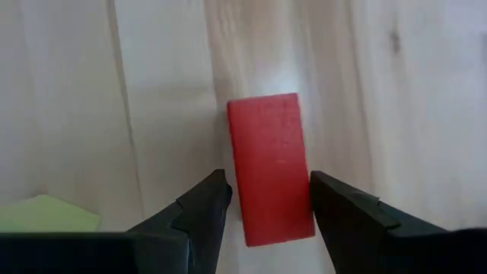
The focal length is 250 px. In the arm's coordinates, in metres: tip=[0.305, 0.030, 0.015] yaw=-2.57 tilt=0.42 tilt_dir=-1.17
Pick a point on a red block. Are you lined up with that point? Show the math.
Red block: at (264, 117)
Going straight down, the gripper lands at: (270, 181)
Offset right in the image: about -0.004 m
Offset up in the image: about 0.027 m
Image right, in the arm's axes = (cos(yaw), sin(yaw)) = (cos(-2.57), sin(-2.57)) = (-0.841, -0.541)
Image up, in the arm's axes = (-sin(yaw), cos(yaw)) = (0.541, -0.841)
Move = offset right * image right + offset up * image up = -0.004 * (-0.841, -0.541) + 0.027 * (0.541, -0.841) = (0.018, -0.021) m
Goal = tip + move = (0.305, 0.030) + (0.018, -0.021) = (0.323, 0.009) m
Length of the move = sqrt(0.018^2 + (-0.021)^2) = 0.028 m
Lined up (within 0.02 m)? 0.028 >= 0.02, so no
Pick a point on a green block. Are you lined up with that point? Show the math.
Green block: at (39, 214)
Going straight down, the gripper lands at: (270, 181)
Offset right in the image: about -0.101 m
Offset up in the image: about -0.015 m
Image right, in the arm's axes = (cos(yaw), sin(yaw)) = (cos(-2.57), sin(-2.57)) = (-0.841, -0.541)
Image up, in the arm's axes = (-sin(yaw), cos(yaw)) = (0.541, -0.841)
Move = offset right * image right + offset up * image up = -0.101 * (-0.841, -0.541) + (-0.015) * (0.541, -0.841) = (0.077, 0.067) m
Goal = tip + move = (0.305, 0.030) + (0.077, 0.067) = (0.382, 0.097) m
Length of the move = sqrt(0.077^2 + 0.067^2) = 0.102 m
Lined up (within 0.02 m)? 0.102 >= 0.02, so no
